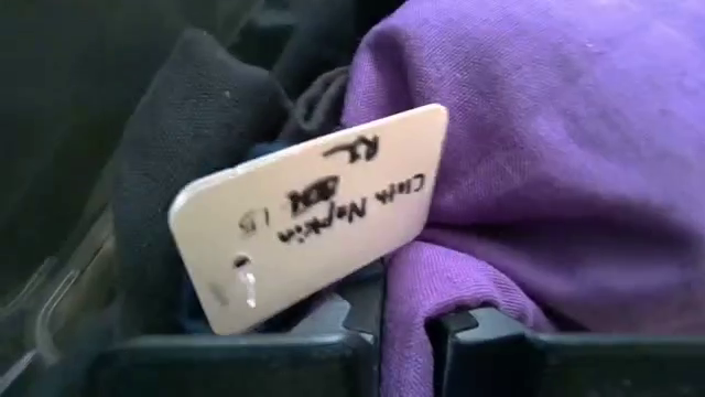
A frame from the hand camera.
### Can you estimate how far point x=453, y=319 is from the purple towel near x=551, y=143?
1) 96 millimetres
2) 45 millimetres
3) 10 millimetres
4) 21 millimetres
2

### Find the distance between the purple towel near x=551, y=143 and the camera.
1) 79 millimetres
2) 53 millimetres
1

### Give me the depth of point x=629, y=224.
1) 83 millimetres
2) 154 millimetres
1

### What's the z-distance of point x=453, y=319 from the camera?
1) 64 millimetres
2) 35 millimetres
3) 116 millimetres
1

### Camera-to-point x=684, y=195 range?
1) 44 millimetres
2) 150 millimetres
3) 82 millimetres
3

### Straight-line distance, point x=684, y=195 to point x=487, y=197?
1) 12 millimetres
2) 23 millimetres
3) 44 millimetres
4) 85 millimetres
3

